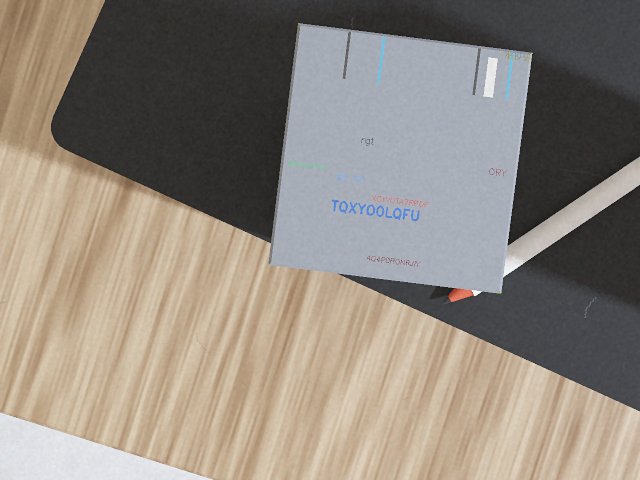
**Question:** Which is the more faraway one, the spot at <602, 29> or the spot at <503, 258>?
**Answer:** The more distant is the spot at <602, 29>.

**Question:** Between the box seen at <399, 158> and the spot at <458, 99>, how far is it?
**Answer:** About 2.5 cm apart.

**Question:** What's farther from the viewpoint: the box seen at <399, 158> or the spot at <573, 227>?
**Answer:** The spot at <573, 227>, it's more distant.

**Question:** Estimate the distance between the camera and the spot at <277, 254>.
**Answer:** Somewhere near 31.0 cm.

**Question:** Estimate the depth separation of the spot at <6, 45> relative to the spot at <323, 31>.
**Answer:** 19.8 cm.

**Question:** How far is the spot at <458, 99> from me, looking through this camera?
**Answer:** 30.9 cm from the camera.

